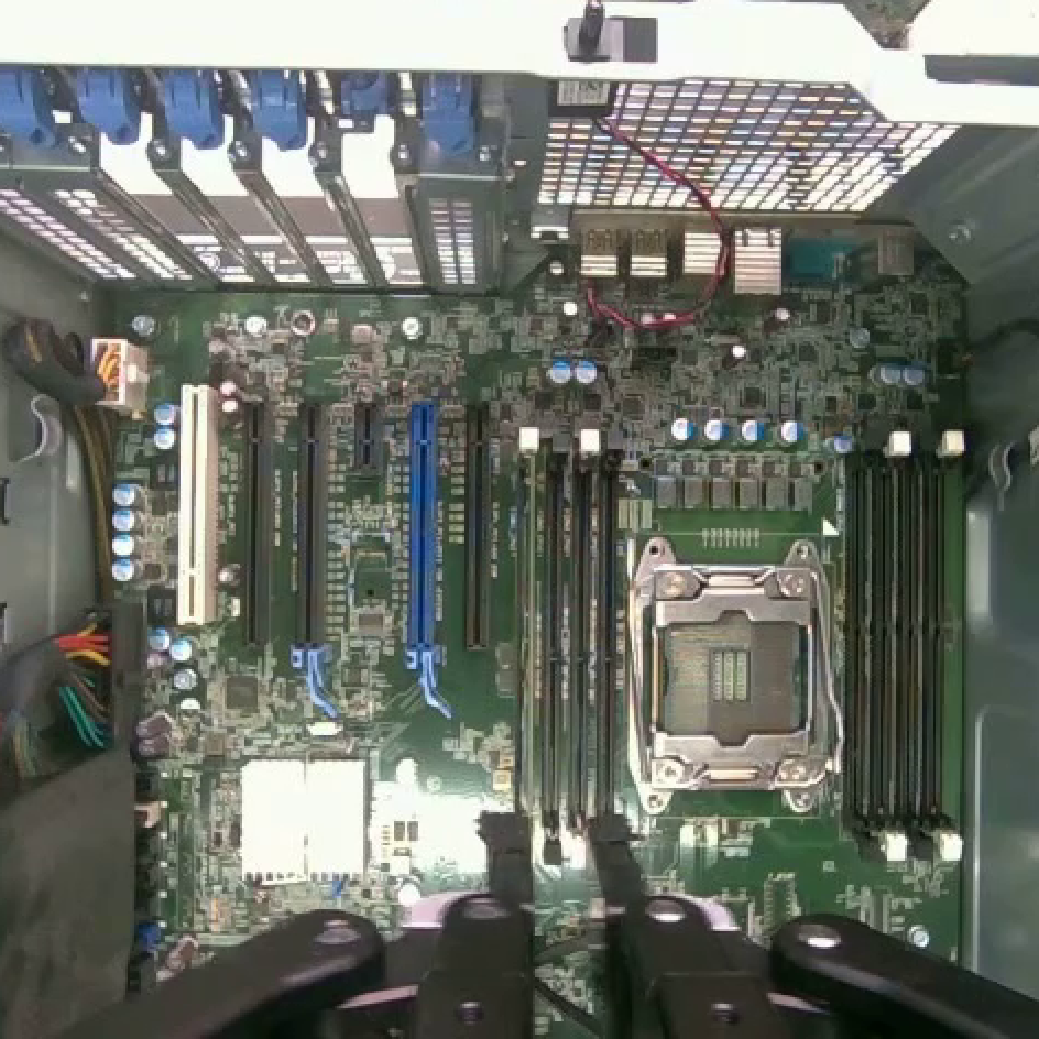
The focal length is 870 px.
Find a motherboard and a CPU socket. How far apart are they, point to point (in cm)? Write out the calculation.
Motherboard: pixel (465, 555), depth ≈ 32.5 cm
CPU socket: pixel (734, 707), depth ≈ 32.6 cm
Difference in the image plane ≈ 11.6 cm
Depth difference = 32.6 − 32.5 = 0.1 cm
Distance = √(difference in the image plane² + depth difference²) = √(11.6² + 0.1²) = 11.6 cm
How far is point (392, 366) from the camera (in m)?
0.327
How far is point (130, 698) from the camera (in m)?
0.309
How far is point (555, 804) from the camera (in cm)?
32.3
